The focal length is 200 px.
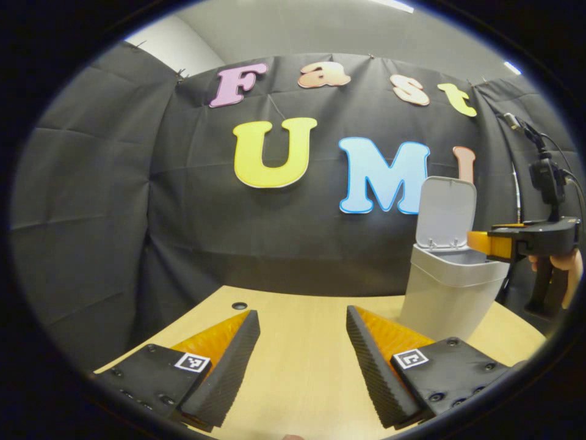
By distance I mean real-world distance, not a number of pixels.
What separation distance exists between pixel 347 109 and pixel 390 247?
26.82 inches

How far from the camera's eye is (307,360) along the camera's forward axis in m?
0.36

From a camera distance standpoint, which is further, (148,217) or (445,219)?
(148,217)

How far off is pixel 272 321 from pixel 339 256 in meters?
0.37

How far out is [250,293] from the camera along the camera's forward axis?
0.76m

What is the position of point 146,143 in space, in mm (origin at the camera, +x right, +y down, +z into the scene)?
(-798, -476, 762)

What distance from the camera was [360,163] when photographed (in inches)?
27.11

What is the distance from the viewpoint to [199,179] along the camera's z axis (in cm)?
77.7

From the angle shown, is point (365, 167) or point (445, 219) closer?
point (445, 219)

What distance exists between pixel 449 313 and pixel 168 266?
43.83 inches

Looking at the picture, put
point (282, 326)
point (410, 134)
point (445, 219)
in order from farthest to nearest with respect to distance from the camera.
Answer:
point (410, 134) > point (282, 326) > point (445, 219)

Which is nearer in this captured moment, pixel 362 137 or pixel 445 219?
pixel 445 219

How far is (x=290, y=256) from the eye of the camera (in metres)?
0.75

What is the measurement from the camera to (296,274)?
75.6 cm

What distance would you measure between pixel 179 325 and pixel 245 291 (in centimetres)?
35.3

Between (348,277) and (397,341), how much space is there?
0.70 metres

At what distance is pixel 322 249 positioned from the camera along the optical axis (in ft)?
2.42

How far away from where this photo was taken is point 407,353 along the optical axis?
5.7 cm

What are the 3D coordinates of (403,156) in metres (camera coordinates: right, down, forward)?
(0.448, -0.298, 0.667)

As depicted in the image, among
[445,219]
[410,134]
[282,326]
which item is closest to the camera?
[445,219]

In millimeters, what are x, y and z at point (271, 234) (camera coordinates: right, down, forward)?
(-85, 63, 754)

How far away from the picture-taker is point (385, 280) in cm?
71.3

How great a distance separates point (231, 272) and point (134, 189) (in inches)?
27.15
